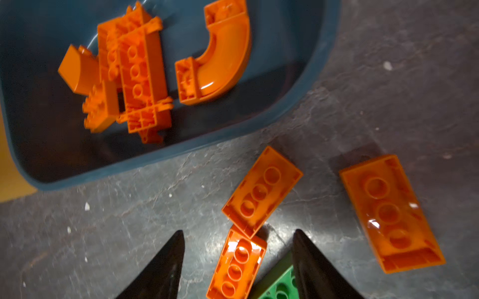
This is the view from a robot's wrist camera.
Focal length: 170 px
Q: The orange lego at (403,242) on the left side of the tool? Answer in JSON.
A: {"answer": false}
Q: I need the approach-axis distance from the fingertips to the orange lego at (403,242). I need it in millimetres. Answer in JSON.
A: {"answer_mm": 6}
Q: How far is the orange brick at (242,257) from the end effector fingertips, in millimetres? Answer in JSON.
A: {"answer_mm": 54}
